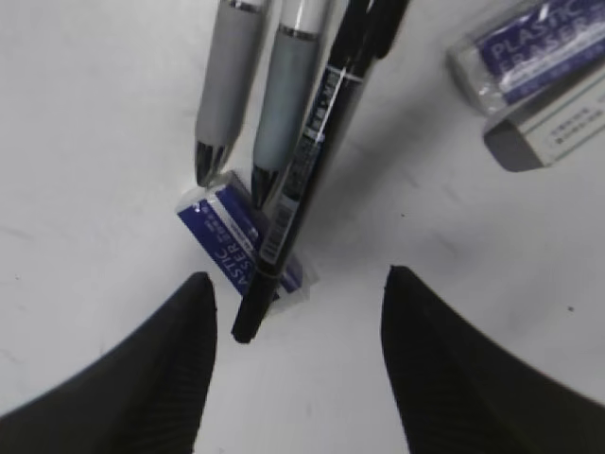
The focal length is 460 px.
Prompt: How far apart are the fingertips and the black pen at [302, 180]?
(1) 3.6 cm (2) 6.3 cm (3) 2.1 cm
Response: 1

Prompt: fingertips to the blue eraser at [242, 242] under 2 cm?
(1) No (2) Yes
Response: 1

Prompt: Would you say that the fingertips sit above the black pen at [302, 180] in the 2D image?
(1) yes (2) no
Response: 2

